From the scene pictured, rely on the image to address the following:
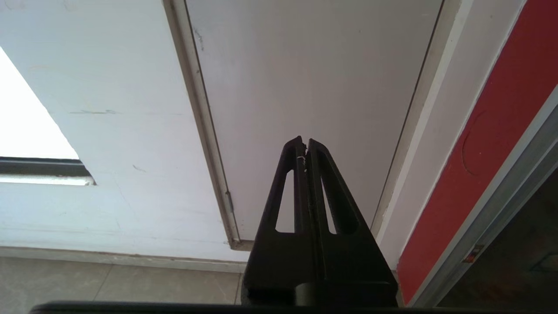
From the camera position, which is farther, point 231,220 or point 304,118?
point 231,220

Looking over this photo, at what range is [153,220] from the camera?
1.062 m

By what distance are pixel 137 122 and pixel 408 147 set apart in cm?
73.3

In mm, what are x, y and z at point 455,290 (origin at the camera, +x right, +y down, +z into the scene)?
(535, 400, 842)

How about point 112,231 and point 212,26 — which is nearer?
point 212,26

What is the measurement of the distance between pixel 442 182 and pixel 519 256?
0.249 meters

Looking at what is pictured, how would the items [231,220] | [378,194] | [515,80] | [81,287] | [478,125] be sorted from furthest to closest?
[81,287] > [231,220] > [378,194] > [478,125] > [515,80]

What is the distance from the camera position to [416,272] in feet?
2.983

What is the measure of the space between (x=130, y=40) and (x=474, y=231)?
87.7cm

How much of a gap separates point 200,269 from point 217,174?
23.19 inches

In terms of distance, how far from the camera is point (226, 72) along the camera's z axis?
2.211 feet

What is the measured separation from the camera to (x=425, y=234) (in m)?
0.856

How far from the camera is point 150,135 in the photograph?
2.577ft

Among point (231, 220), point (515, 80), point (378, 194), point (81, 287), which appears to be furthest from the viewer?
point (81, 287)

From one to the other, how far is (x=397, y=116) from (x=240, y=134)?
0.416 m

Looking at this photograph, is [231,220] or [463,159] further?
[231,220]

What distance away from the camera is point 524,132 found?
19.05 inches

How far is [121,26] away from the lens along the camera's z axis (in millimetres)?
594

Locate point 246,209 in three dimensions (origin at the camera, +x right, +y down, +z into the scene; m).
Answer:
(-0.115, 0.188, 1.021)

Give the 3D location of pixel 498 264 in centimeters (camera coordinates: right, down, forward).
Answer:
(57.8, 28.2, 73.4)

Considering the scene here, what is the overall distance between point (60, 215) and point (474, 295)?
1484mm

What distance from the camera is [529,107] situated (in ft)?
1.568

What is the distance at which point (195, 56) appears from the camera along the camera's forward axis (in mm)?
654
